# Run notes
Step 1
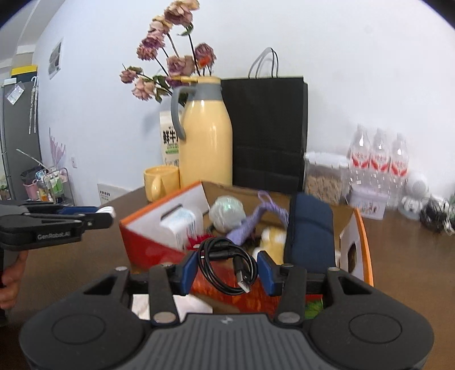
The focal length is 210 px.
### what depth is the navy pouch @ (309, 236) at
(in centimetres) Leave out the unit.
24.5

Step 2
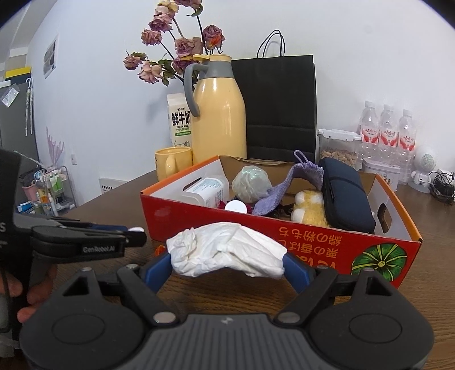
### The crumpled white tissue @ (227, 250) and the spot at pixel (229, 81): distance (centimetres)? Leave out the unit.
44.4

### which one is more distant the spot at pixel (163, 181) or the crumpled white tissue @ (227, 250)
spot at pixel (163, 181)

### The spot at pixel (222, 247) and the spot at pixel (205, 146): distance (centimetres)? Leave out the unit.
39.1

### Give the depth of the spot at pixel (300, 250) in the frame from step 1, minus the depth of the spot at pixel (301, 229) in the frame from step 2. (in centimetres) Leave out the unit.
5.1

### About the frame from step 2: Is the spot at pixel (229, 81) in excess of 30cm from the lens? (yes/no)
yes

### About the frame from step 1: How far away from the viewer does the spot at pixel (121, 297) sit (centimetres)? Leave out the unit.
6.4

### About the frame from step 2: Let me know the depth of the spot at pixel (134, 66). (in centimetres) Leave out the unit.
56.3

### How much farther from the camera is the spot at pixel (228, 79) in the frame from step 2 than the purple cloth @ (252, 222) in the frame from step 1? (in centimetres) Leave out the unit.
14.8

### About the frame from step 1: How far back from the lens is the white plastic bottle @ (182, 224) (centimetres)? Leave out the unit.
30.5

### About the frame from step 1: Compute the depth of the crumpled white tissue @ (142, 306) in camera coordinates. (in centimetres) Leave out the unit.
21.5

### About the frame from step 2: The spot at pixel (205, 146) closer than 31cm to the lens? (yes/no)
no

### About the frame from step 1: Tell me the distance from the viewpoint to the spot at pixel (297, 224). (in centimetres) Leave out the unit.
25.9

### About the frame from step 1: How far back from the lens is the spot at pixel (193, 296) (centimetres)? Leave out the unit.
25.4

